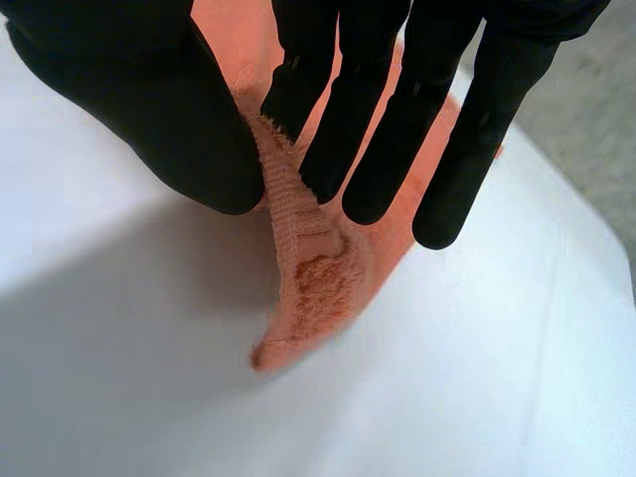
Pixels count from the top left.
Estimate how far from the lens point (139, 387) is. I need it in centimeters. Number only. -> 12.7
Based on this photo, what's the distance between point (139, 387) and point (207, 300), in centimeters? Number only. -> 3.8
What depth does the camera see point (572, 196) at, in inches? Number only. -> 20.2
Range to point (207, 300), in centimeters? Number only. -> 15.2
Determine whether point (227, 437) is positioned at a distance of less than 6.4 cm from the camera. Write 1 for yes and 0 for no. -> 0
